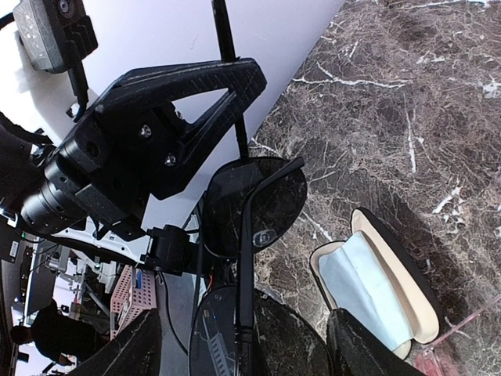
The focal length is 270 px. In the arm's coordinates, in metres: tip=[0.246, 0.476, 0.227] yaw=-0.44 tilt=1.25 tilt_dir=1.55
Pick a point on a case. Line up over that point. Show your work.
Case: pixel (418, 299)
Spot straight below the gripper: (411, 320)
Gap right in the picture ~ 0.018 m
Gap up in the picture ~ 0.015 m
Picture right, in the arm's axes = (cos(yaw), sin(yaw)) = (cos(-0.44), sin(-0.44)) = (0.905, -0.426)
Picture up, in the arm's axes = (-sin(yaw), cos(yaw)) = (0.426, 0.905)
Move = gap right * picture right + gap up * picture up = 0.018 * (0.905, -0.426) + 0.015 * (0.426, 0.905) = (0.023, 0.006) m
Target = tip + move = (0.246, 0.476) + (0.023, 0.006) = (0.269, 0.482) m
Distance to move = sqrt(0.023**2 + 0.006**2) = 0.024 m
Lined up before the move (within 0.02 m)? 0.024 >= 0.02, so no
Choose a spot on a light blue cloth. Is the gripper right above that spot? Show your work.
Light blue cloth: pixel (352, 273)
Spot straight below the gripper: (411, 320)
Gap right in the picture ~ -0.058 m
Gap up in the picture ~ 0.067 m
Picture right, in the arm's axes = (cos(yaw), sin(yaw)) = (cos(-0.44), sin(-0.44)) = (0.905, -0.426)
Picture up, in the arm's axes = (-sin(yaw), cos(yaw)) = (0.426, 0.905)
Move = gap right * picture right + gap up * picture up = -0.058 * (0.905, -0.426) + 0.067 * (0.426, 0.905) = (-0.024, 0.085) m
Target = tip + move = (0.246, 0.476) + (-0.024, 0.085) = (0.222, 0.561) m
Distance to move = sqrt((-0.024)**2 + 0.085**2) = 0.088 m
Lined up (within 0.02 m)? 0.088 >= 0.02, so no
